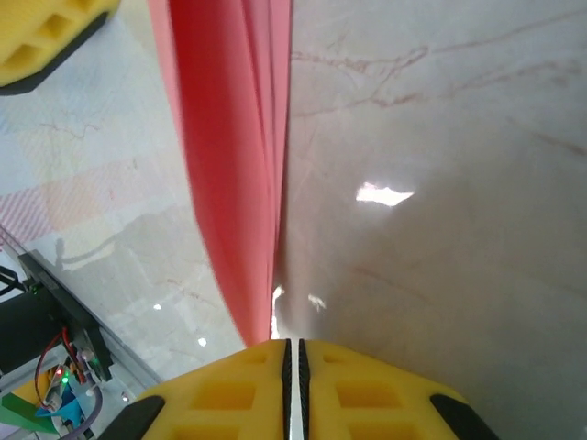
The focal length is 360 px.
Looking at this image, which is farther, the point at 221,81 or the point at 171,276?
the point at 171,276

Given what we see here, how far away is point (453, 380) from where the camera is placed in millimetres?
71

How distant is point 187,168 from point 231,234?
20 mm

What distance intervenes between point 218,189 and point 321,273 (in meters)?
0.032

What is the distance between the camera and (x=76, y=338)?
331mm

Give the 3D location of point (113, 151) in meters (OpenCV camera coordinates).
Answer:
(-0.068, -0.027, 0.138)

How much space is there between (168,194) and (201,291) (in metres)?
0.038

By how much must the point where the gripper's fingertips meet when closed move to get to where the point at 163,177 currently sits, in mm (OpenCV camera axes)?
(-43, -50, 26)

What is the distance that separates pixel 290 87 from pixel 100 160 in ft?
0.374

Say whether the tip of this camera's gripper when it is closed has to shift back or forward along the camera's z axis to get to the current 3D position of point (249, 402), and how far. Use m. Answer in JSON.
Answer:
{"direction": "back", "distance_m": 0.027}

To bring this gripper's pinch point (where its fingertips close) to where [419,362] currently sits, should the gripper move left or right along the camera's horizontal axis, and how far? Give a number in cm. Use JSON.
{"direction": "right", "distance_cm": 2.6}

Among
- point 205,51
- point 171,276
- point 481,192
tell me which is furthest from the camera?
point 171,276

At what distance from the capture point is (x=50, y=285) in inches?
13.67

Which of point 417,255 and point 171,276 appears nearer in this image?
point 417,255

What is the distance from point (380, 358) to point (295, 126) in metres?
0.055

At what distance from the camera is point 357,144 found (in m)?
0.065

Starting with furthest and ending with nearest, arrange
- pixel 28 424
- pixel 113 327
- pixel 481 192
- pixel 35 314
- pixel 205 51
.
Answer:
pixel 28 424
pixel 35 314
pixel 113 327
pixel 205 51
pixel 481 192

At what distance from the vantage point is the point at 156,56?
0.095 meters

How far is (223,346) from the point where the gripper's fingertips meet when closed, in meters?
0.055

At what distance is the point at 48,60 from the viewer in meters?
0.096

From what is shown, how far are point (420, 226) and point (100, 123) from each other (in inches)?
4.95

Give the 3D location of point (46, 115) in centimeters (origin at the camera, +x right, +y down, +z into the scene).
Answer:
(-11.9, -5.2, 17.5)

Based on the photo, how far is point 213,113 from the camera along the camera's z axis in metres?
0.081

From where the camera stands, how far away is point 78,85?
5.37 inches

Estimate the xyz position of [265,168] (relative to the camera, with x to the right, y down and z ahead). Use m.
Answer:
(-0.005, -0.012, 0.081)

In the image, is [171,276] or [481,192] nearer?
[481,192]

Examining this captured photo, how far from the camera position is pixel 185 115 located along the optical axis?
85 millimetres
